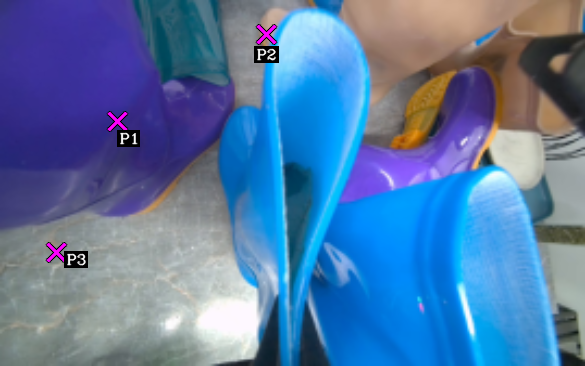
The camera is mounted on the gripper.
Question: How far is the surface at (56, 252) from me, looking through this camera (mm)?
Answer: 255 millimetres.

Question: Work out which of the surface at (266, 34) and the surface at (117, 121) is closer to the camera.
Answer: The surface at (117, 121).

